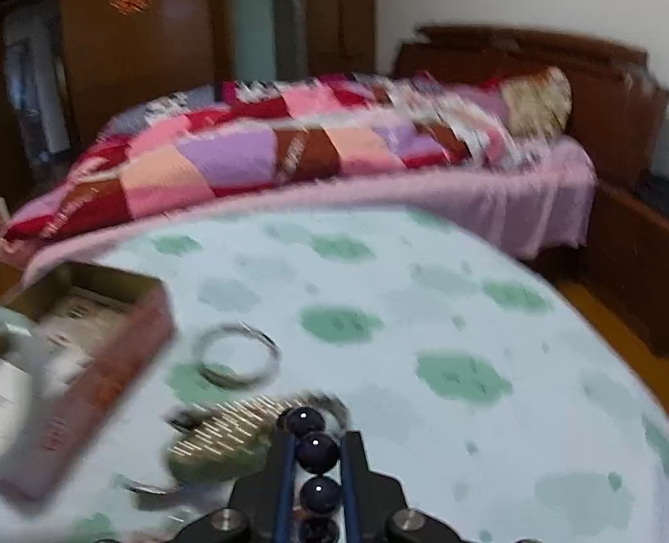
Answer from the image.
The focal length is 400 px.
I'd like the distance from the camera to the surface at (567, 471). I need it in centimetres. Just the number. 18.8
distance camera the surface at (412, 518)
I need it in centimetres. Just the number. 7.1
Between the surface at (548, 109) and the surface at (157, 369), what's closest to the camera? surface at (157, 369)
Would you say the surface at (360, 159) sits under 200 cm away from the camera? yes
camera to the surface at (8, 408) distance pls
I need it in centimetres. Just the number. 10.6
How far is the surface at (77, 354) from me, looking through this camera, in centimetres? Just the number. 28.1
